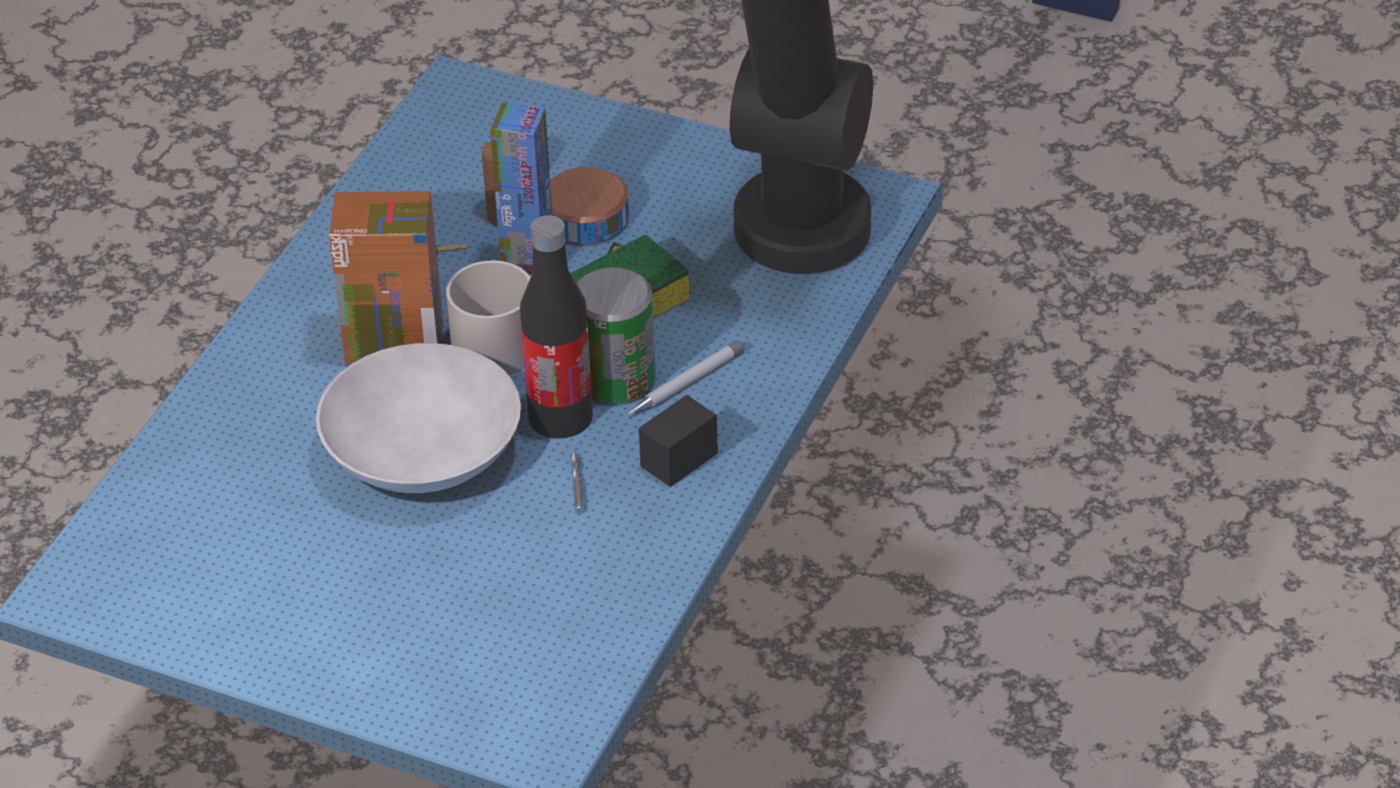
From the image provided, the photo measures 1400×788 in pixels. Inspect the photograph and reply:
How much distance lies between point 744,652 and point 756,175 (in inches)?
26.60

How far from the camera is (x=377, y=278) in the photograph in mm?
3246

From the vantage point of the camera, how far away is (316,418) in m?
3.20

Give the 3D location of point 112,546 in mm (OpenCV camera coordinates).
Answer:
(-526, 137, 3154)

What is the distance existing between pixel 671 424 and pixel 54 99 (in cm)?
175.2

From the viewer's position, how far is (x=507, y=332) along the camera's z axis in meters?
3.27

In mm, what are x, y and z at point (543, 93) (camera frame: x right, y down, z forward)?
(-161, -309, 3618)

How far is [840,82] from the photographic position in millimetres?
3289

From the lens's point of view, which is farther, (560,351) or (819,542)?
(819,542)

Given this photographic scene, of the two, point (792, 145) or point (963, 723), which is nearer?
point (792, 145)

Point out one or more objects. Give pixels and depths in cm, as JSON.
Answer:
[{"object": "can", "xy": [590, 204], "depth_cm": 343.3}, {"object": "mug", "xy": [488, 311], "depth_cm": 335.3}]

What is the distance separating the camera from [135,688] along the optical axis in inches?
153.26

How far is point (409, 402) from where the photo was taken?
326.9 centimetres

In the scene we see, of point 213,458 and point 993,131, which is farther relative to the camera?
point 993,131

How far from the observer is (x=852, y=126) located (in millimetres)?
3316

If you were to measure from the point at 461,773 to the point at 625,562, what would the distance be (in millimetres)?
274

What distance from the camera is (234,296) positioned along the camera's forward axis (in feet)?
14.33

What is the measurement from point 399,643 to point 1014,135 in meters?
1.74
